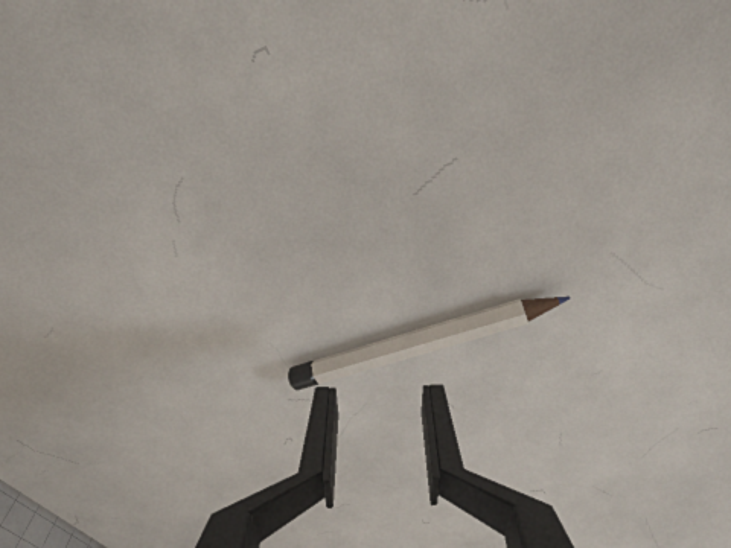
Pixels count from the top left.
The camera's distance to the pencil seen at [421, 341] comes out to 7 in.
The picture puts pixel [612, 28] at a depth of 5 in.
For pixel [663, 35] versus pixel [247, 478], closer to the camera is pixel [663, 35].
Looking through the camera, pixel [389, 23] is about 5 in away.
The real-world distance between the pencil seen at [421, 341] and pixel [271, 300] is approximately 2 in.
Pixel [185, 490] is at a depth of 10 in.
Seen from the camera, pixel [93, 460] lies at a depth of 9 in.
